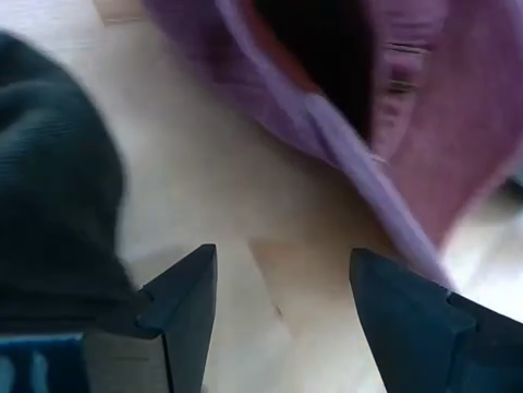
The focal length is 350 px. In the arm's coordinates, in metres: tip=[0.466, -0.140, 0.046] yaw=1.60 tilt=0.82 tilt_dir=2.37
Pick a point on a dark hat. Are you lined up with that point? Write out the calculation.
Dark hat: pixel (2, 187)
Where the gripper would land, going straight down: (243, 262)
Gap right in the image ≈ -0.075 m
Gap up in the image ≈ 0.018 m
Image right, in the arm's axes = (cos(yaw), sin(yaw)) = (cos(1.60), sin(1.60)) = (-0.029, 1.000)
Image up, in the arm's axes = (-sin(yaw), cos(yaw)) = (-1.000, -0.029)
Move = gap right · image right + gap up · image up = -0.075 · (-0.029, 1.000) + 0.018 · (-1.000, -0.029) = (-0.016, -0.076) m
Target = tip + move = (0.466, -0.140) + (-0.016, -0.076) = (0.450, -0.216) m
Length of the move = √((-0.016)² + (-0.076)²) = 0.078 m
Lined up (within 0.02 m)? 0.078 ≥ 0.02, so no
